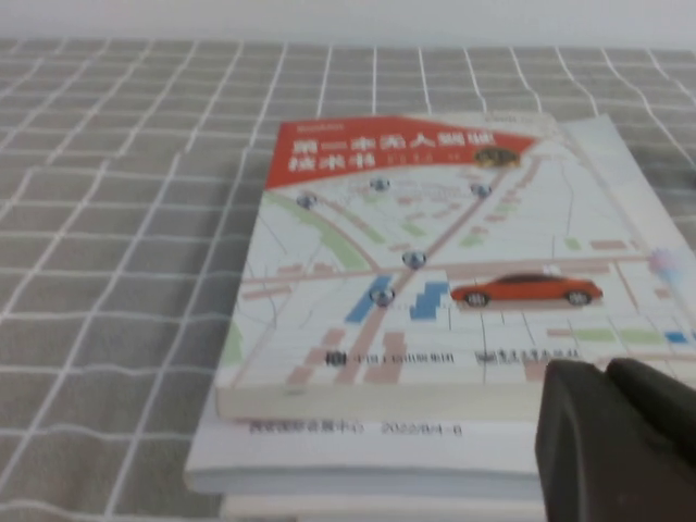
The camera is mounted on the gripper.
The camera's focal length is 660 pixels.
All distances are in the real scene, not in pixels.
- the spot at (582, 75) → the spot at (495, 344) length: 500 mm
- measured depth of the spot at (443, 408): 239 mm
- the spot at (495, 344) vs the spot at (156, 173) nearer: The spot at (495, 344)
